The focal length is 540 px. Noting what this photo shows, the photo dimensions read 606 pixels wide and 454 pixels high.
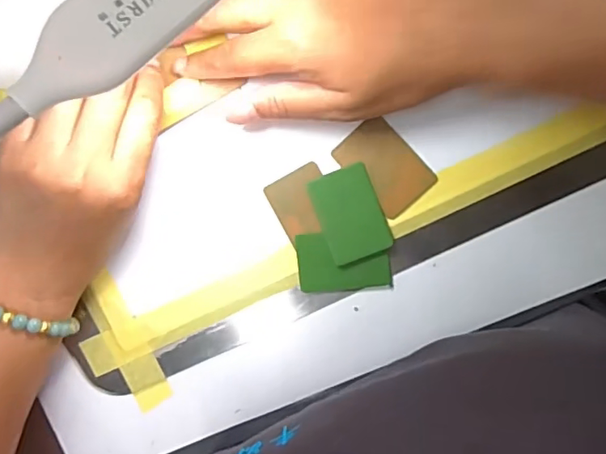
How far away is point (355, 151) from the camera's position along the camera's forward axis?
1.017 ft

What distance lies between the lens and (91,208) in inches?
9.94

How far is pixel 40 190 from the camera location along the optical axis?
0.802 ft

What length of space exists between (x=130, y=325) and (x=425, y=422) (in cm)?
18.7

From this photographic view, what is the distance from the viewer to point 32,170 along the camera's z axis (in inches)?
9.60

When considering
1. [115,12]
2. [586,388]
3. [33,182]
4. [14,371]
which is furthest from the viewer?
[14,371]

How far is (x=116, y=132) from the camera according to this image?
259mm

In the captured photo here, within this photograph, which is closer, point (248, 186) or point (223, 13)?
point (223, 13)

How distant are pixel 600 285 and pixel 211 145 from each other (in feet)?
0.761

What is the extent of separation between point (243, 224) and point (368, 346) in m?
0.102

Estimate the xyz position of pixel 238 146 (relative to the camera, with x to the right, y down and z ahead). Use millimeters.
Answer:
(-38, -47, 313)

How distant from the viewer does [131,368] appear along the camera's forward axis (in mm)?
330

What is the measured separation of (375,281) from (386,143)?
0.079 m

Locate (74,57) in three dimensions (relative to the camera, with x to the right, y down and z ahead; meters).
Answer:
(-0.068, -0.051, 0.157)

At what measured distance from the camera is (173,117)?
30.9 centimetres

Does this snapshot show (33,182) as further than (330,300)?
No

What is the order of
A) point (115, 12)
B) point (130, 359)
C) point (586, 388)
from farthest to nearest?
point (130, 359) → point (586, 388) → point (115, 12)

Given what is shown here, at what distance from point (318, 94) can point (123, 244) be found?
149mm

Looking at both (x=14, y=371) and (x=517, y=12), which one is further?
(x=14, y=371)

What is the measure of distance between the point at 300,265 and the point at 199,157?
8.7 centimetres

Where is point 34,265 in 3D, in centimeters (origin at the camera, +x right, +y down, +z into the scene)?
(-14.1, 2.0, 27.4)

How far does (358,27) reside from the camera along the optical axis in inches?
9.81

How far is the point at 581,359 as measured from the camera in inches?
9.54
